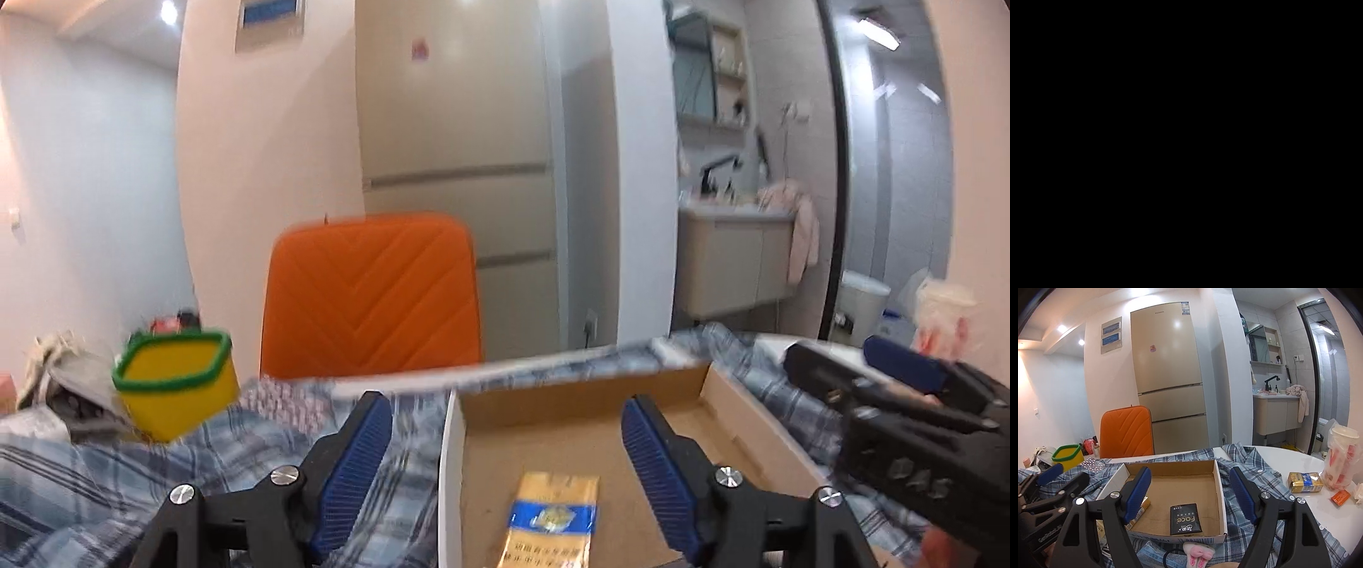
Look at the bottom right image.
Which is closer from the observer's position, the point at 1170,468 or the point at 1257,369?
the point at 1170,468

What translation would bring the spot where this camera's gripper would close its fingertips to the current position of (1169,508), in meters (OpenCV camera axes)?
(-0.042, 0.110, 0.096)

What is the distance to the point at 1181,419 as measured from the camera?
3.467 ft

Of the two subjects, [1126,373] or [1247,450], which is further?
[1126,373]

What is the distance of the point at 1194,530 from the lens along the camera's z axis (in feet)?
0.517

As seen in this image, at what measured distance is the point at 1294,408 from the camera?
118.5 centimetres

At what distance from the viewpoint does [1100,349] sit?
3.821ft

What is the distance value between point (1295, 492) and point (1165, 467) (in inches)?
12.12

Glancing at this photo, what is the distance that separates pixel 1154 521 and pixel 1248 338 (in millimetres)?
1974

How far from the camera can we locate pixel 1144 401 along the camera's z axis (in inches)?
38.77

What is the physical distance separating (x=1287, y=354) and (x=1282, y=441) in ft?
4.611

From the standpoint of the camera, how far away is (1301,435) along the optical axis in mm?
1418

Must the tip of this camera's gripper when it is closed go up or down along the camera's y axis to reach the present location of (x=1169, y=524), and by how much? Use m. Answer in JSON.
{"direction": "down", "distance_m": 0.124}

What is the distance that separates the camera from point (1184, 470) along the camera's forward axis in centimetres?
31.0

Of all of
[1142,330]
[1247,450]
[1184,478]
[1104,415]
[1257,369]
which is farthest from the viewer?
[1257,369]

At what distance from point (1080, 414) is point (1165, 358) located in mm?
2788

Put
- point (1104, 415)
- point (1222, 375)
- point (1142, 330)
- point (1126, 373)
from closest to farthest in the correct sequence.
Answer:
point (1104, 415)
point (1142, 330)
point (1222, 375)
point (1126, 373)

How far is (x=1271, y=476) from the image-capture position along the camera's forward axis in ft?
0.773

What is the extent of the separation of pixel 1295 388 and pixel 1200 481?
1.657m

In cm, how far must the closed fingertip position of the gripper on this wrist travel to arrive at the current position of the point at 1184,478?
19.0

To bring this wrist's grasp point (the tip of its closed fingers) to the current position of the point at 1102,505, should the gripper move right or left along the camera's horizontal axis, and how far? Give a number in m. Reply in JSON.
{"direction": "left", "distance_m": 0.056}

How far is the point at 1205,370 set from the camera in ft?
4.730

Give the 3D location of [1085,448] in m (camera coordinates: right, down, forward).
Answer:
(-2.275, 0.348, 2.202)

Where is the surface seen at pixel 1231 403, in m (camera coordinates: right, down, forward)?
(0.366, -0.266, 1.128)

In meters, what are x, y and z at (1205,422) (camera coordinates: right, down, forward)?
(0.122, -0.083, 1.085)

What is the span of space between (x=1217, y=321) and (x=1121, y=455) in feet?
4.417

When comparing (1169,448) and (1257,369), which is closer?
(1169,448)
